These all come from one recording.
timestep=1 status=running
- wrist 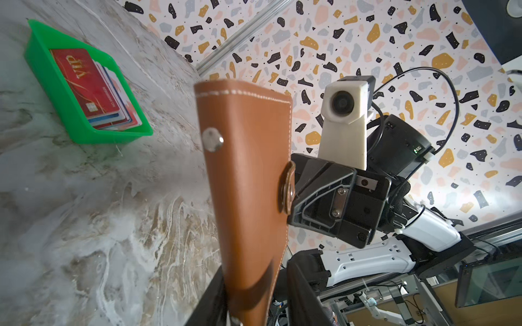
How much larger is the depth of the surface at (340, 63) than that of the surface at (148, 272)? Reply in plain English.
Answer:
The depth gap between the surface at (148, 272) and the farther surface at (340, 63) is 47.9 centimetres.
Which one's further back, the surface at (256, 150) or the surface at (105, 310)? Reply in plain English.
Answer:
Of the surface at (256, 150) and the surface at (105, 310), the camera is farther from the surface at (105, 310).
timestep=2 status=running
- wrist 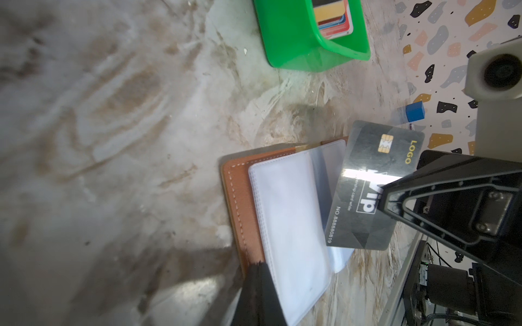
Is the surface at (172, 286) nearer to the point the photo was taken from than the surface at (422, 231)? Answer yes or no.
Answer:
yes
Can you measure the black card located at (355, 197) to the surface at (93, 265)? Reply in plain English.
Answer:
Between the black card located at (355, 197) and the surface at (93, 265), the distance is 14.3 centimetres.
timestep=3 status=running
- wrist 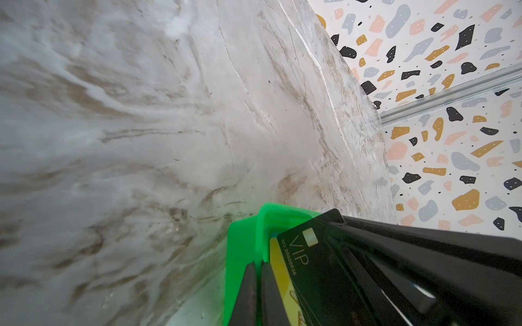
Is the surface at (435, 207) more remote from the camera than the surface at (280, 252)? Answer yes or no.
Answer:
yes
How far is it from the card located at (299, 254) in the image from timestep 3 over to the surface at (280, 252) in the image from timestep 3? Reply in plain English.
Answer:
distance from the card located at (299, 254) in the image from timestep 3 to the surface at (280, 252) in the image from timestep 3 is roughly 1.5 centimetres
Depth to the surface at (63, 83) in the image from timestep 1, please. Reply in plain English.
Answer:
From the lens, the surface at (63, 83) in the image from timestep 1 is about 19.5 centimetres away.
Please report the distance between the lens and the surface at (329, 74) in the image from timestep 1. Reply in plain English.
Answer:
Along the camera's viewing axis, the surface at (329, 74) in the image from timestep 1 is 71.6 centimetres out.
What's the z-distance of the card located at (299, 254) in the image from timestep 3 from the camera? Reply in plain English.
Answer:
The distance from the camera to the card located at (299, 254) in the image from timestep 3 is 13.3 centimetres.
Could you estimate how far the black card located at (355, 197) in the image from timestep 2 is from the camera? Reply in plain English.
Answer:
The black card located at (355, 197) in the image from timestep 2 sits 13.0 centimetres from the camera.
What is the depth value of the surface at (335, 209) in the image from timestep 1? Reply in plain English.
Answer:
The z-distance from the camera to the surface at (335, 209) in the image from timestep 1 is 17.9 centimetres.
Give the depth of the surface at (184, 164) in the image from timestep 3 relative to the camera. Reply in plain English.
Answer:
The camera is separated from the surface at (184, 164) in the image from timestep 3 by 11.7 centimetres.
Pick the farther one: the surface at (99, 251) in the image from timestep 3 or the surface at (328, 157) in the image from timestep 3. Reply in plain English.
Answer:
Depth comparison of the surface at (99, 251) in the image from timestep 3 and the surface at (328, 157) in the image from timestep 3: the farther is the surface at (328, 157) in the image from timestep 3.
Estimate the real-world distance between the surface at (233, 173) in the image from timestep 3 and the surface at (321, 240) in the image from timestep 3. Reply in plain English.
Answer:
Between the surface at (233, 173) in the image from timestep 3 and the surface at (321, 240) in the image from timestep 3, the distance is 7.9 centimetres.
